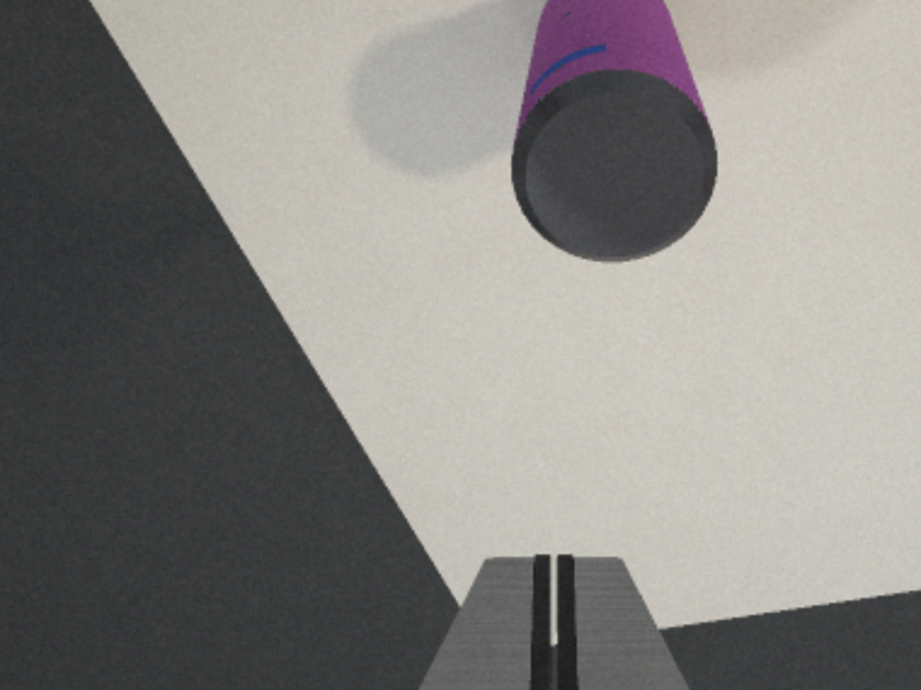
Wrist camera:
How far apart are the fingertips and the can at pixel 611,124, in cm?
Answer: 11.5 cm.
